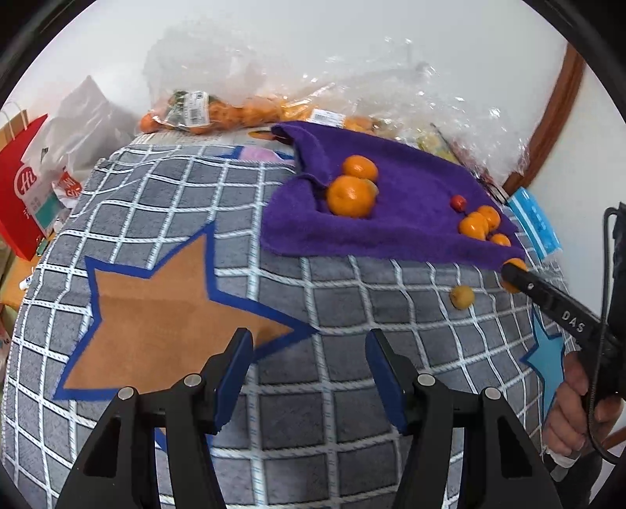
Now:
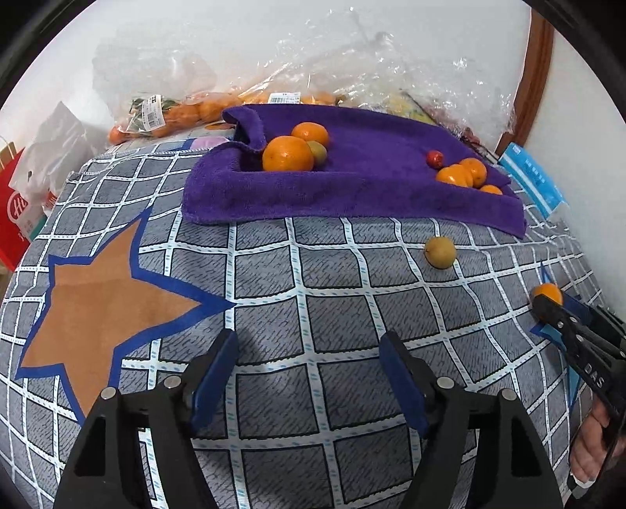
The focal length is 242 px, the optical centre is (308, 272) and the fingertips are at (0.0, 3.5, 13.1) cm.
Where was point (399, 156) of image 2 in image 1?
[430, 197]
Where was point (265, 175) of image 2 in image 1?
[342, 221]
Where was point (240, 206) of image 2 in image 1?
[313, 242]
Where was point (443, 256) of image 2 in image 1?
[464, 301]
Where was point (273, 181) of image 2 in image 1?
[349, 226]
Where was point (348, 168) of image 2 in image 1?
[392, 210]
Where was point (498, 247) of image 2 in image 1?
[501, 290]
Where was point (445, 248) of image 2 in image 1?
[466, 294]
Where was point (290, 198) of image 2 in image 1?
[358, 241]
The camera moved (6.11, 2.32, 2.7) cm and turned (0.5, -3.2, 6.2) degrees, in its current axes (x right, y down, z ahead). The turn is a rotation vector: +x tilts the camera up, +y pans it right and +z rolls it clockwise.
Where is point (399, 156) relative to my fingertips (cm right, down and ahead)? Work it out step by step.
Same point in image 1: (430, 197)
Lens distortion: too large to triangulate
Depth ≈ 26.7 cm
Right of the camera ≈ 11.6 cm
Down from the camera ≈ -14.7 cm
From the fingertips = (right, down, depth) - fingertips = (11.6, -14.7, 26.7) - (0.0, 3.5, 13.1) = (11.6, -18.2, 13.6) cm
Would closing now pinch that exact spot? no
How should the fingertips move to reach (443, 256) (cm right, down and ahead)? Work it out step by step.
Same point in image 1: (464, 301)
Lens distortion: too large to triangulate
Depth ≈ 15.3 cm
Right of the camera ≈ 9.6 cm
Down from the camera ≈ -1.1 cm
From the fingertips = (right, down, depth) - fingertips = (9.6, -1.1, 15.3) - (0.0, 3.5, 13.1) = (9.6, -4.6, 2.2) cm
Would closing now pinch that exact spot? no
